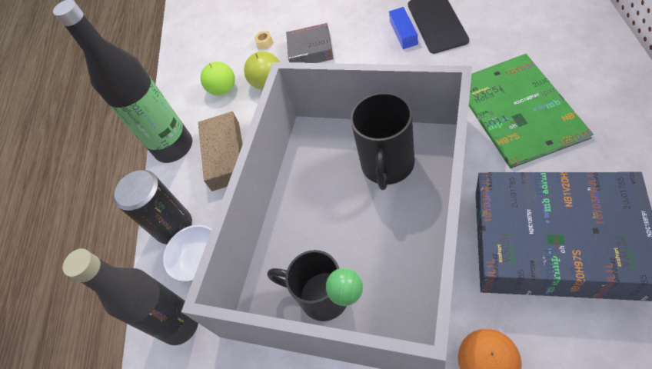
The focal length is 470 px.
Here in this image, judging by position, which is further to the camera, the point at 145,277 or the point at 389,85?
the point at 389,85

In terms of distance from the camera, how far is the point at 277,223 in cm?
72.3

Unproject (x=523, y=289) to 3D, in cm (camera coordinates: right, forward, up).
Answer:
(24.6, 58.6, -13.0)

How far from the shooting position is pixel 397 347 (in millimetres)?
484

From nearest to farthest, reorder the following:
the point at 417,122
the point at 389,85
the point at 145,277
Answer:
the point at 145,277, the point at 389,85, the point at 417,122

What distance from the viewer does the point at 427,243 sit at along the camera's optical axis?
26.01 inches

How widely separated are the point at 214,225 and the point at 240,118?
308 mm

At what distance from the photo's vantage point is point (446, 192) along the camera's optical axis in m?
0.70

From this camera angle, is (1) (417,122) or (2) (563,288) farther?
(1) (417,122)

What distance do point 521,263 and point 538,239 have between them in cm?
3.9

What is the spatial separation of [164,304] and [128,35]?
82.80 inches

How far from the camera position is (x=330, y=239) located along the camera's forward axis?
69.2 centimetres

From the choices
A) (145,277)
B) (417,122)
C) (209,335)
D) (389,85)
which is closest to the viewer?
(145,277)

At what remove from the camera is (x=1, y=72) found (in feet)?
7.77

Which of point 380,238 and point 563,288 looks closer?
point 563,288

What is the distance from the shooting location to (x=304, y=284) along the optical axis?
2.157 ft

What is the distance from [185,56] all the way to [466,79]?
0.60 m

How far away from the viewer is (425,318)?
608mm

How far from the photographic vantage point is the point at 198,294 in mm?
560

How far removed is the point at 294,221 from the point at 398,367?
0.866ft

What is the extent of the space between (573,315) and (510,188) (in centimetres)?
17.1

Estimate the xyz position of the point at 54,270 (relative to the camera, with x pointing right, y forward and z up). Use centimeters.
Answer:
(-96.6, 168.2, -30.8)

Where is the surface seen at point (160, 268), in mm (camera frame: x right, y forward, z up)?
(-254, 725, -129)
